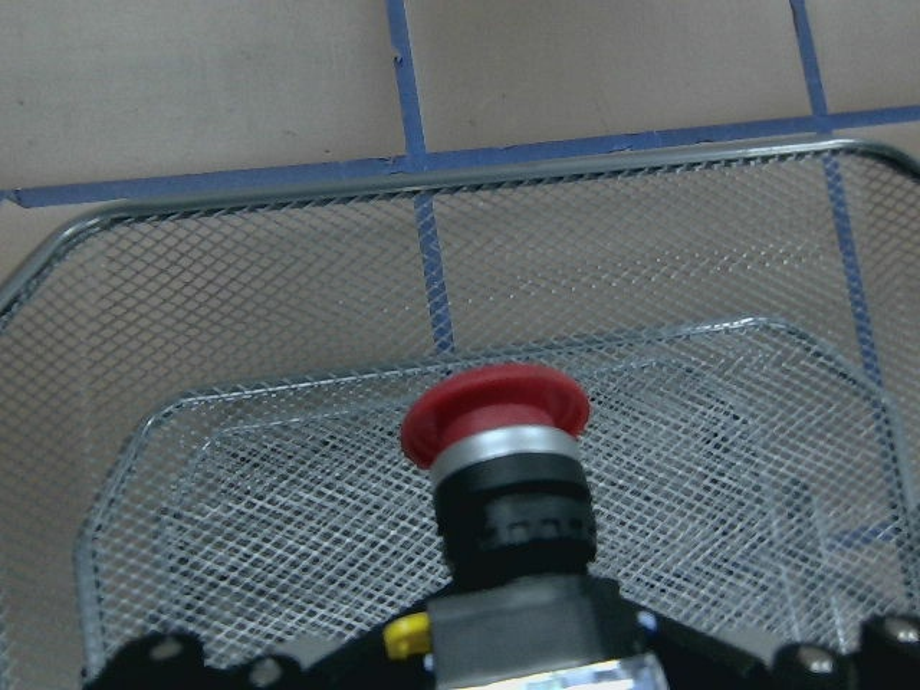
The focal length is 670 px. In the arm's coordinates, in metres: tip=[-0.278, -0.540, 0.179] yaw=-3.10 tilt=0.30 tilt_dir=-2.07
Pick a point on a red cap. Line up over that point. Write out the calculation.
Red cap: pixel (496, 396)
Where the gripper would land: (512, 585)
Error right in the image ≈ -0.004 m
Error up in the image ≈ 0.044 m
Image right, in the arm's axes = (cos(yaw), sin(yaw)) = (cos(-3.10), sin(-3.10)) = (-0.999, -0.042)
Image up, in the arm's axes = (-sin(yaw), cos(yaw)) = (0.042, -0.999)
Move = error right × image right + error up × image up = -0.004 × (-0.999, -0.042) + 0.044 × (0.042, -0.999) = (0.006, -0.044) m
New position = tip + move = (-0.278, -0.540) + (0.006, -0.044) = (-0.272, -0.584) m
Distance to move = √(0.006² + (-0.044)²) = 0.044 m
Lined up to begin with (within 0.02 m)? 0.044 ≥ 0.02, so no
